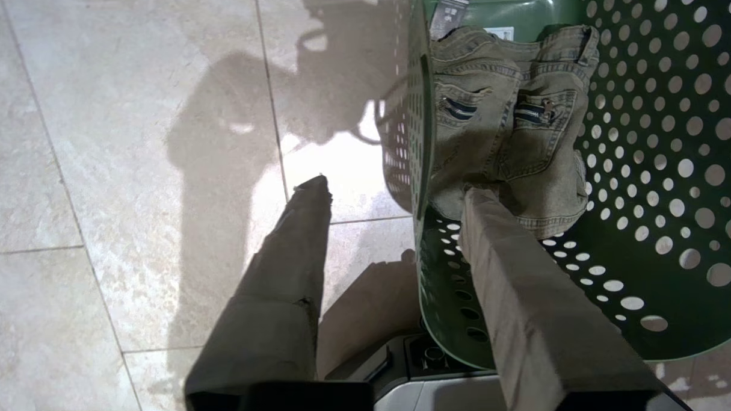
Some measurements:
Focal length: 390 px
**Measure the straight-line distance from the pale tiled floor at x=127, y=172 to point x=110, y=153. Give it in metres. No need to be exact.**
0.04 meters.

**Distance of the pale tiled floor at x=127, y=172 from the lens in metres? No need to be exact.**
0.61 meters.

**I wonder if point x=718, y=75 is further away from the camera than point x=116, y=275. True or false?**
False.

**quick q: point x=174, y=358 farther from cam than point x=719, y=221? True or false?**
True.

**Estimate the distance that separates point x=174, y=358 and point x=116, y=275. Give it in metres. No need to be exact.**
0.19 meters.

